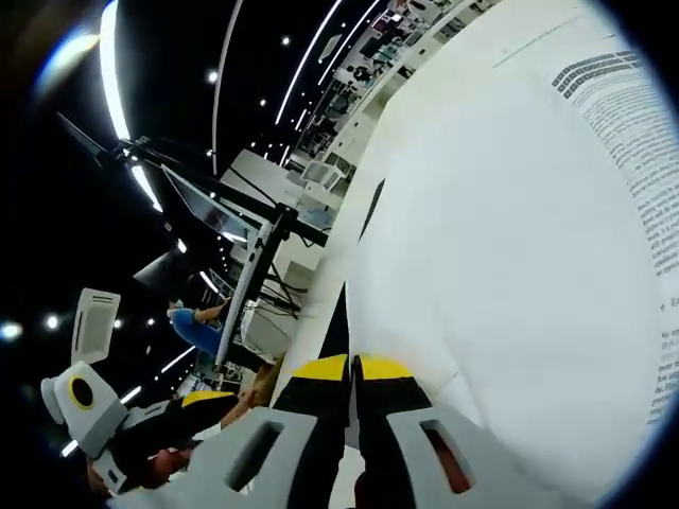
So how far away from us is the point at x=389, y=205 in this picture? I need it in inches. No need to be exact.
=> 11
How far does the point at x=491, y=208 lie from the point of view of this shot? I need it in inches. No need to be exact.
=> 5
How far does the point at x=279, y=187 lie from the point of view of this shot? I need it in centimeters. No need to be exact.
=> 408
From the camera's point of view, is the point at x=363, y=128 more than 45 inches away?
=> yep
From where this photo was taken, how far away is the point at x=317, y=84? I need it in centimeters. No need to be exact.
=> 408
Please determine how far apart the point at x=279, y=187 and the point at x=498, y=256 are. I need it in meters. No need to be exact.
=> 4.46
